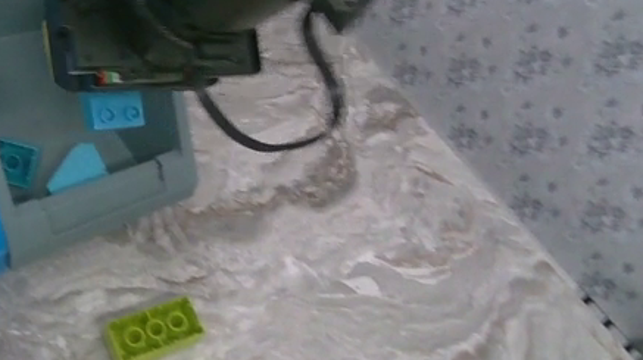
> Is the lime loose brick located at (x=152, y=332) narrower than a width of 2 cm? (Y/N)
N.
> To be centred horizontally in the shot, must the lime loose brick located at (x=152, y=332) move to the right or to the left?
Right.
